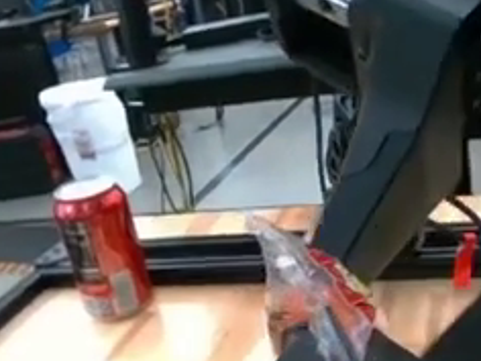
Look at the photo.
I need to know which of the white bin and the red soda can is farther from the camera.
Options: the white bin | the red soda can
the white bin
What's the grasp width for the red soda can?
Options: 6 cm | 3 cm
6 cm
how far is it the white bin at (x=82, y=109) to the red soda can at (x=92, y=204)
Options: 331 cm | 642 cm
331 cm
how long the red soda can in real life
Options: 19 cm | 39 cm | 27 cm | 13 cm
13 cm
